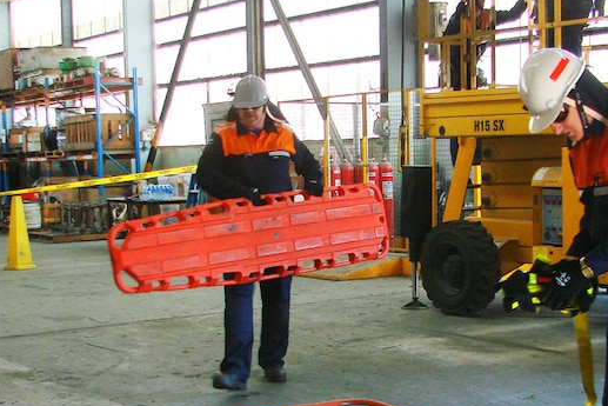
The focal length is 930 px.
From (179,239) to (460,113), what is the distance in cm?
425

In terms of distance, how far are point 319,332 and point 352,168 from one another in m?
6.84

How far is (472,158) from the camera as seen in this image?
875 cm

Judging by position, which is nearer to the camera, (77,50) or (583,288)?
(583,288)

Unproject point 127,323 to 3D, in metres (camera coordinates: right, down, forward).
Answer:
(-1.56, 1.06, 8.24)

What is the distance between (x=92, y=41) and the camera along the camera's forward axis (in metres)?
26.7

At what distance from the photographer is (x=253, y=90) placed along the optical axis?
18.6 feet

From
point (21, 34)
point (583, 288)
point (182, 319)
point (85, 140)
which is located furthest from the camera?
point (21, 34)

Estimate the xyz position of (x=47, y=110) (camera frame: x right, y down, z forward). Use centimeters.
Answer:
(-750, -272, 2742)

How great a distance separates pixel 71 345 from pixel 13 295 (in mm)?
3112

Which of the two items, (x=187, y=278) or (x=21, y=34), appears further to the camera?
(x=21, y=34)

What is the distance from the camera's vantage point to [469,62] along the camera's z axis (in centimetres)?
895

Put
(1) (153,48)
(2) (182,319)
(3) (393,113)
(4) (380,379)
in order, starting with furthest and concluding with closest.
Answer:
(1) (153,48) → (3) (393,113) → (2) (182,319) → (4) (380,379)

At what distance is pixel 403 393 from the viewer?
5.58m

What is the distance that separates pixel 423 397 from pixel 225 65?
16.6 m

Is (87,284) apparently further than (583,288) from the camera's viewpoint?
Yes

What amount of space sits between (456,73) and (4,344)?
4.87 metres

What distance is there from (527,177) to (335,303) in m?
2.21

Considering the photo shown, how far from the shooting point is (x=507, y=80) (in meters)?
16.6

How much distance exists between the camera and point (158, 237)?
4.71 meters

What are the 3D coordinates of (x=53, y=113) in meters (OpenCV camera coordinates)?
(-7.71, -2.75, 28.85)

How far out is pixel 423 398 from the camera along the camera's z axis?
5455 millimetres

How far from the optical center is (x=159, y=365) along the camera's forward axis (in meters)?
6.54
